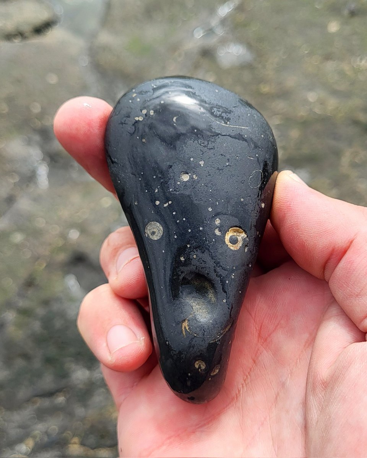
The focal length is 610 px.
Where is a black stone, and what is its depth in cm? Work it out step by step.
Position in the image: (192, 214)
Endpoints: (185, 79), (202, 402)
Span in pixels = √((202 − 185)² + (402 − 79)²) = 323 px
Physical span ≈ 10.8 cm
Distance = focal length × physical span / span in pixels = 610 × 10.8 / 323 = 20.4 cm
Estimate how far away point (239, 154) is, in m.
0.205
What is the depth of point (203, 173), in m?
0.204
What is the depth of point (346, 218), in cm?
20.6
